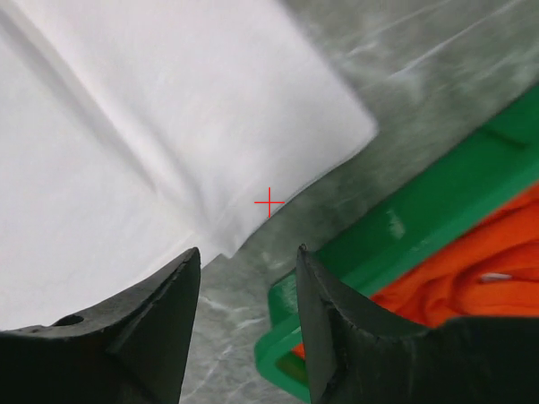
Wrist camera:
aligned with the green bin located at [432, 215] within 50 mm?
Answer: Nope.
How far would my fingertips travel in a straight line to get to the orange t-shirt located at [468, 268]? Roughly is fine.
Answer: About 157 mm.
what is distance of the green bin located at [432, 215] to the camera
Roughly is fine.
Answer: About 181 mm.
